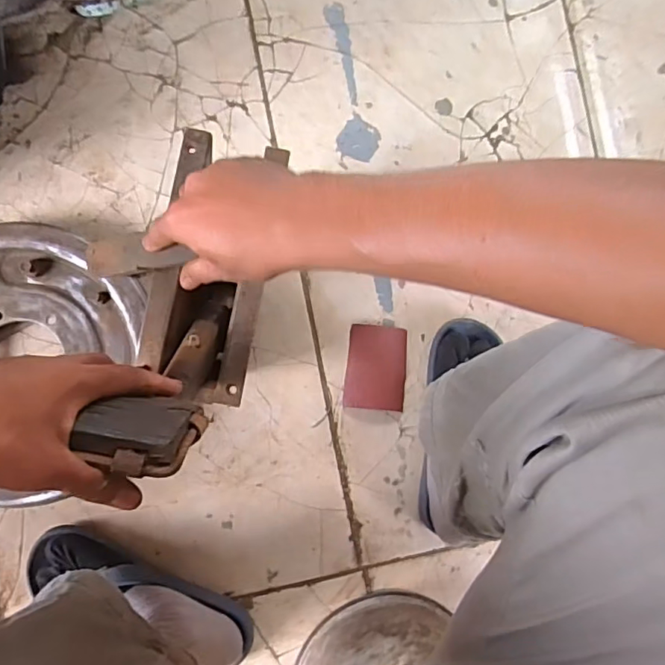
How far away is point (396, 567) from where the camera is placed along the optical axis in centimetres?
62.1

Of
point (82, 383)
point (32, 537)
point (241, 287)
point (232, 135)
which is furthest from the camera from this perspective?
point (232, 135)

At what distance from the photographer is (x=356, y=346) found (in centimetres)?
65.0

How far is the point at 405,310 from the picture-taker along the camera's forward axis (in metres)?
0.659

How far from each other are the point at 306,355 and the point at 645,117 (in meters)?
0.529

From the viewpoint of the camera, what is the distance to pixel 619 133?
0.701 meters

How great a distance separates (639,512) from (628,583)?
0.041 meters

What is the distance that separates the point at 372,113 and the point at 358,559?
543 mm

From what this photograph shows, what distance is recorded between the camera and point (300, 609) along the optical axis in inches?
23.77

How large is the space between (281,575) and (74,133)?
57.8 cm

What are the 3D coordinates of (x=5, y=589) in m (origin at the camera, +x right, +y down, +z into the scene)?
(-0.366, 0.289, 0.579)

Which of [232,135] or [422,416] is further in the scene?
[232,135]

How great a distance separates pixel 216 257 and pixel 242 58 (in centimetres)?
45.6

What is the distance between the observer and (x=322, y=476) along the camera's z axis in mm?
622

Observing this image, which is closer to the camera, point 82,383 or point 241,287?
point 82,383

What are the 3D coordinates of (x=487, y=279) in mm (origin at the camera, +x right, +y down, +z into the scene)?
(64, -21, 222)

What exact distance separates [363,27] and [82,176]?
1.260 feet

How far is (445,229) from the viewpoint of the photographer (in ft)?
0.753

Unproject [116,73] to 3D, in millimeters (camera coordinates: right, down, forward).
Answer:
(-258, -306, 679)

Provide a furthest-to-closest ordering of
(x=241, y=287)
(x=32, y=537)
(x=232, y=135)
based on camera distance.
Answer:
(x=232, y=135) > (x=32, y=537) > (x=241, y=287)

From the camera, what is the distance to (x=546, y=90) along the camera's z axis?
2.297 ft

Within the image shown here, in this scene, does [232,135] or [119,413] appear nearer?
[119,413]

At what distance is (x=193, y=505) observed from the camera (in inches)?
23.88
